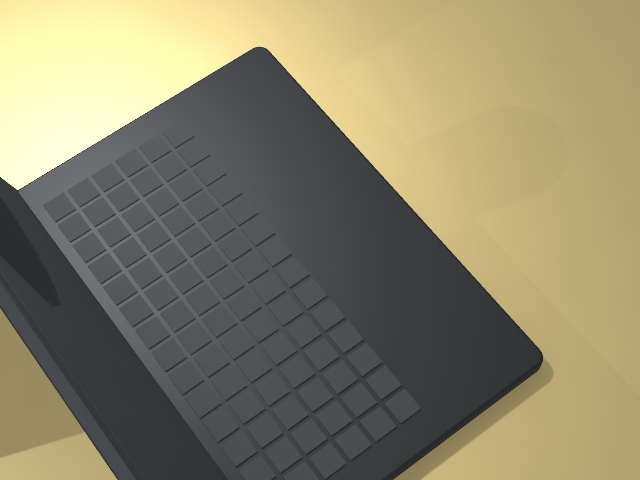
Depth of pixel <143, 157> minus depth of pixel <79, 300>?
I'd say 108 millimeters.
Find the distance between pixel <143, 157> and the laptop @ <248, 295>.
It's about 129 millimeters.
what depth is pixel <171, 141> at
About 814 millimeters from the camera.
depth of the laptop @ <248, 295>
Depth: 759 millimeters.
How far into the scene is pixel <397, 42>, counting from the camera?
867 millimeters or so.
Determine whether pixel <591, 280> is positioned at a distance of less than 400 millimeters from the camera. Reply YES or NO.
NO
I need the actual distance from pixel <171, 141> to pixel <47, 193>, not the on-screen one.
Approximately 90 millimeters.
